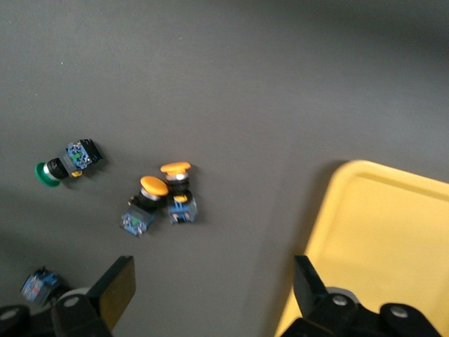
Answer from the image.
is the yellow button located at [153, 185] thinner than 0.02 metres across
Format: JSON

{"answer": false}

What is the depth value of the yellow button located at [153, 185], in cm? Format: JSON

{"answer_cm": 35.8}

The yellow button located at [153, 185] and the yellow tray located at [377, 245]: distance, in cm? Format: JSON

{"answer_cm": 32.2}

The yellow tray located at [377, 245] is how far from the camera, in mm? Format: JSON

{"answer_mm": 379}

